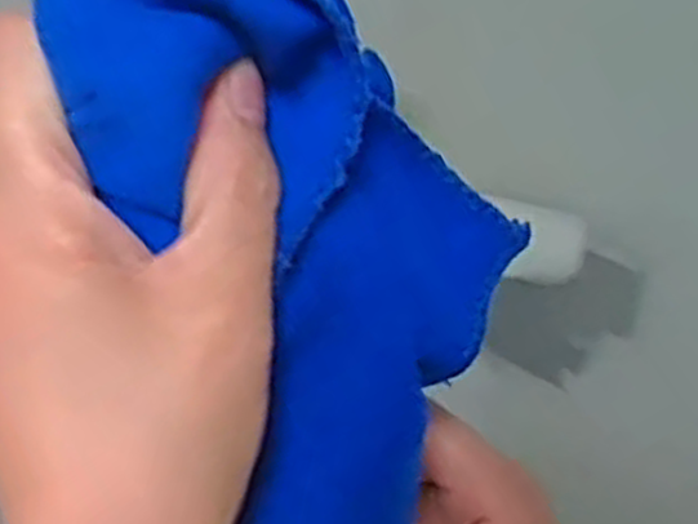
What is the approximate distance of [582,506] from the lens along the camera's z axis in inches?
36.47

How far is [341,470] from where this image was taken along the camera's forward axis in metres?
0.248

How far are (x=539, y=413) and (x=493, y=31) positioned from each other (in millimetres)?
342

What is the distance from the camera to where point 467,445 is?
308mm

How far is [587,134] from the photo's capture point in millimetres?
820

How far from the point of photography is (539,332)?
2.956 ft

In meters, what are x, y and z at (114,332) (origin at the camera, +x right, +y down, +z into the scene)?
(-0.044, 0.013, 0.197)

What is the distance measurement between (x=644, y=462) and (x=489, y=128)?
320 millimetres

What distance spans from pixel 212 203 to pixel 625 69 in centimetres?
61.4

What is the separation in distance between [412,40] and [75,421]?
2.304 feet

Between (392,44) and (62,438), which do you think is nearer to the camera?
(62,438)

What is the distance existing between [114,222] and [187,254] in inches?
0.60

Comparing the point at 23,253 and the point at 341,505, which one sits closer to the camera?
the point at 23,253

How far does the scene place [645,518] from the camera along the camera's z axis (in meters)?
0.901

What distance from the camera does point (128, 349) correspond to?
0.198 meters

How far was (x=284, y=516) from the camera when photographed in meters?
0.246

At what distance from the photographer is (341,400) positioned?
24.6 centimetres

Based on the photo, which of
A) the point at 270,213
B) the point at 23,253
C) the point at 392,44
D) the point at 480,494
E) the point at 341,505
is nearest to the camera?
the point at 23,253

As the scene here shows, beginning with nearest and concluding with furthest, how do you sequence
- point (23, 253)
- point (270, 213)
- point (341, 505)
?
point (23, 253), point (270, 213), point (341, 505)

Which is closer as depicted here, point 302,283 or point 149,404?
point 149,404

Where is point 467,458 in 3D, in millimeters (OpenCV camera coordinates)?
(35, 58, 306)

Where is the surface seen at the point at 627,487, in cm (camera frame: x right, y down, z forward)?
(24.4, 19.7, 90.5)

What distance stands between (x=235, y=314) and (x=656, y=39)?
0.599m
